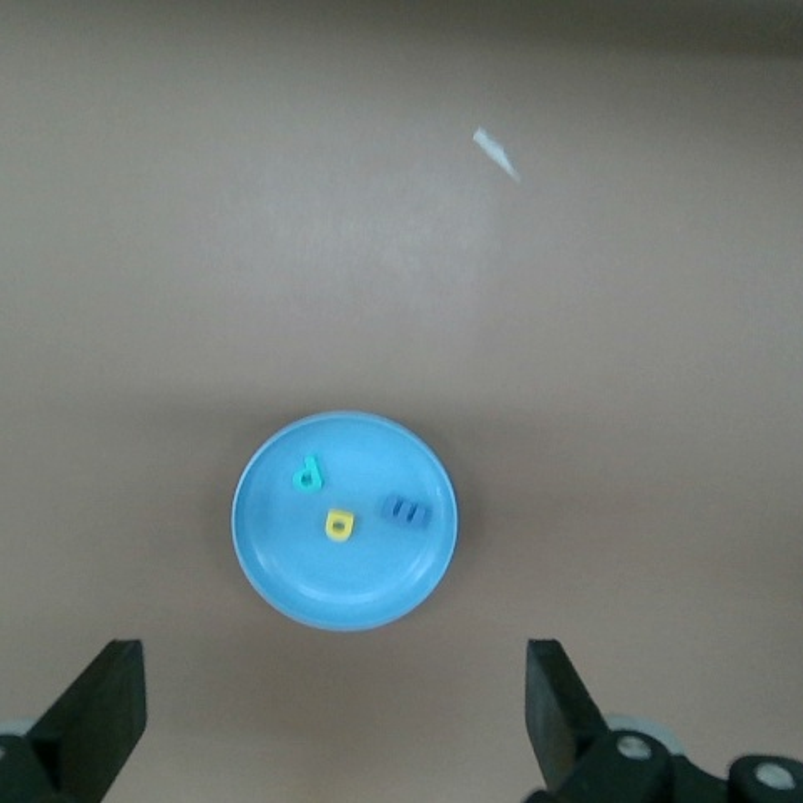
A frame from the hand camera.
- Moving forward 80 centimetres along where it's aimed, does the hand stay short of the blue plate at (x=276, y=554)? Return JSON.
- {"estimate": false}
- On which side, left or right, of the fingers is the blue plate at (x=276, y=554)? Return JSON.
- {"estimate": "left"}
